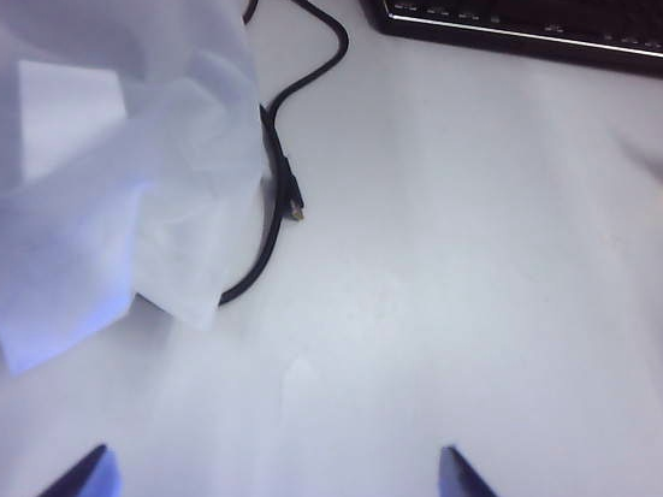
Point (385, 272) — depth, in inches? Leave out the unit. 9.4
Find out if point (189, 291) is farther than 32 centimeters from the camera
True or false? False.
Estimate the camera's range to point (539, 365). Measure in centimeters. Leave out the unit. 23.6
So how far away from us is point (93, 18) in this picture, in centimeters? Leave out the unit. 21.7
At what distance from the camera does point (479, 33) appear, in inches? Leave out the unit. 14.5
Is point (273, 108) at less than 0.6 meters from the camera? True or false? True.
